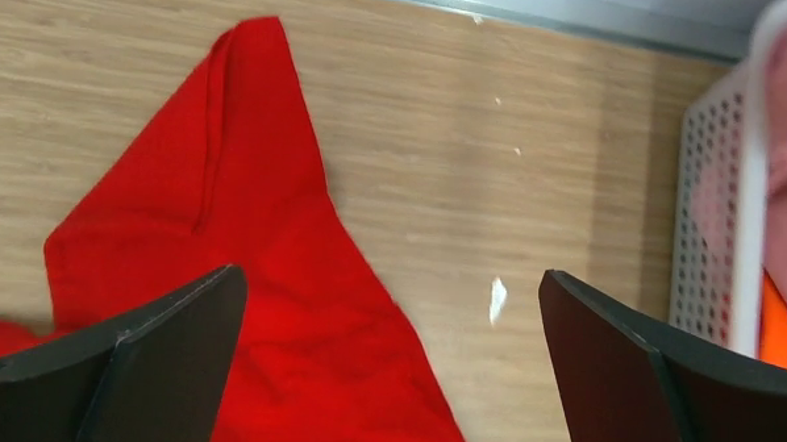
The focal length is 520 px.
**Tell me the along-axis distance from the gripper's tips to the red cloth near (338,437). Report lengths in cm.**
Approx. 1.8 cm.

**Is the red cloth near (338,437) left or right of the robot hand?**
Left.

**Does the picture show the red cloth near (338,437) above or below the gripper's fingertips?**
Below.

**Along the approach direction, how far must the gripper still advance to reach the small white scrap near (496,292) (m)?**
Approx. 0.101 m.

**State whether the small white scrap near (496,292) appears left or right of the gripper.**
Right.

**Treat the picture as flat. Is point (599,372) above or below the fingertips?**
Below.

